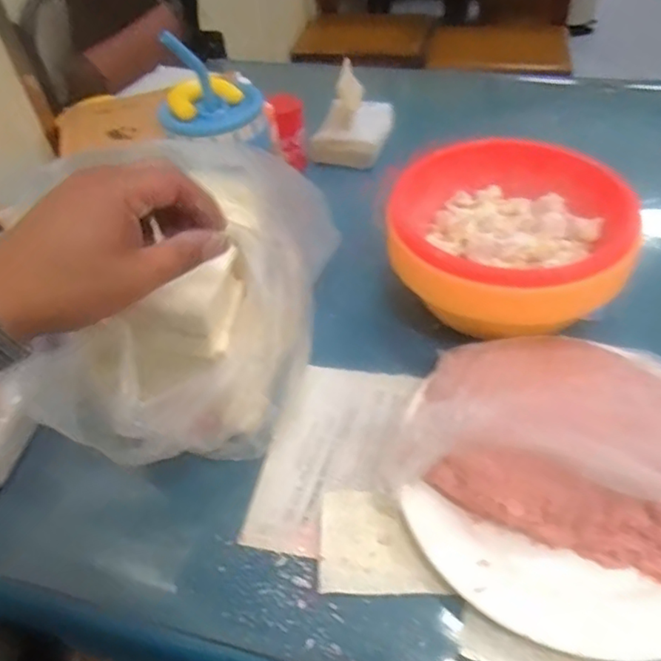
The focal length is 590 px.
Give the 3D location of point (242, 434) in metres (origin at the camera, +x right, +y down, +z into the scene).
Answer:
(-0.068, 0.080, 0.457)

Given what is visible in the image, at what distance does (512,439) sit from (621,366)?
0.129 metres

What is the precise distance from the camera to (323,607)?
392 millimetres

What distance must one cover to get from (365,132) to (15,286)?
554 millimetres

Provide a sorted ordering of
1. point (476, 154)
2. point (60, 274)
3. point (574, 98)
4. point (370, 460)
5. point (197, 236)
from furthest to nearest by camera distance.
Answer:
point (574, 98), point (476, 154), point (370, 460), point (197, 236), point (60, 274)

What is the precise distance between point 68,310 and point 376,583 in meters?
0.264

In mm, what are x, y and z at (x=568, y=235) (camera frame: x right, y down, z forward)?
(216, -87, 536)

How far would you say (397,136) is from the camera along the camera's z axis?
0.764m

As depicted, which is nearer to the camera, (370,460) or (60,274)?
(60,274)

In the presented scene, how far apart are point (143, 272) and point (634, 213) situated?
1.338 ft

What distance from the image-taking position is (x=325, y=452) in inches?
18.62

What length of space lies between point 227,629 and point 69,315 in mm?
226

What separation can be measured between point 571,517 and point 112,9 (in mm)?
973

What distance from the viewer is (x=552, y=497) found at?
0.388 metres

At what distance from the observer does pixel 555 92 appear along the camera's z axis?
83.8 cm

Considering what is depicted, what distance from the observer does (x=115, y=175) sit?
0.309 metres

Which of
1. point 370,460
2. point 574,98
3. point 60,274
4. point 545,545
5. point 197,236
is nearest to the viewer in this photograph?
point 60,274

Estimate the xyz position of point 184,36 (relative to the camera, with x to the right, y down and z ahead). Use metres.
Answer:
(-0.279, -0.562, 1.127)

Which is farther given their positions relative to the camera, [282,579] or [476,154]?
[476,154]

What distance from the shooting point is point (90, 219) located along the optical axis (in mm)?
300

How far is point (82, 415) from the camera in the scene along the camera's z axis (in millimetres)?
415

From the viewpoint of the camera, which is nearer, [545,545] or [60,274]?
[60,274]

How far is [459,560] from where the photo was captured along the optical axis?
0.390 meters
